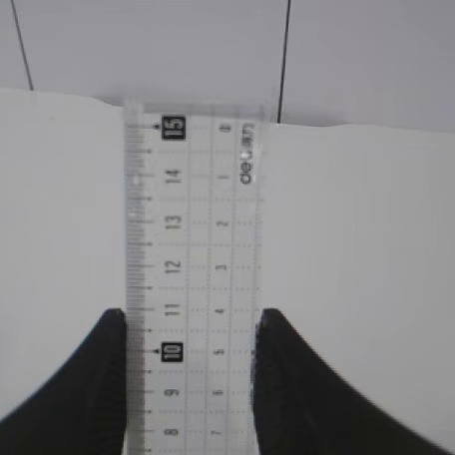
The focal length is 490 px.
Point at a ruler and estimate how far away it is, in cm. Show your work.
Location: (193, 159)
Edges: (126, 291), (257, 293)
Apparent size = √((257 - 126)² + (293 - 291)²) = 131 px
True size ≈ 3.1 cm
Distance = focal length × true size / apparent size = 490 × 3.1 / 131 = 11.6 cm
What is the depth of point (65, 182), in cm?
57.0
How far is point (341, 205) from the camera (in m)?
0.53
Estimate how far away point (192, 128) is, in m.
0.11
